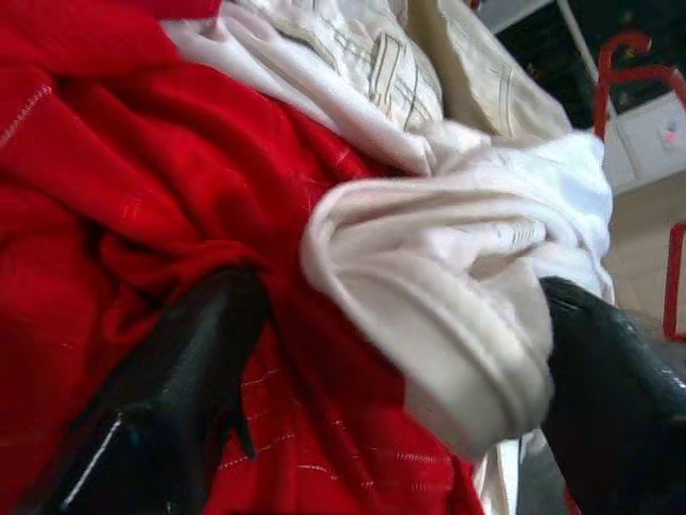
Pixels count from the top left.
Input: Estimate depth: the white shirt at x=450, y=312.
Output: 6.8 centimeters.
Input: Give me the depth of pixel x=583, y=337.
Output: 7.1 centimeters.
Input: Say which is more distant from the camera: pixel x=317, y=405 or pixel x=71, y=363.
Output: Pixel x=317, y=405.
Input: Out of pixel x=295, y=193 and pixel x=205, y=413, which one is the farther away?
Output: Pixel x=295, y=193.
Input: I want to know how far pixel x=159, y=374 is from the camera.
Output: 6.2 centimeters.
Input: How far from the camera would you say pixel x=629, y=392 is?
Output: 6.4 centimeters.
